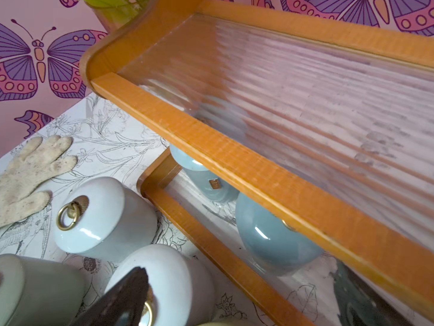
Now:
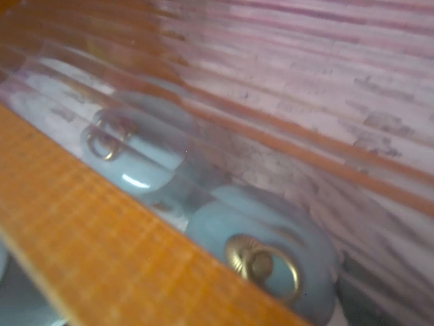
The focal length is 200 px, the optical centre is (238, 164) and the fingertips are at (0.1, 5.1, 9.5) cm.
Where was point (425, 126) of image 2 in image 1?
[414, 138]
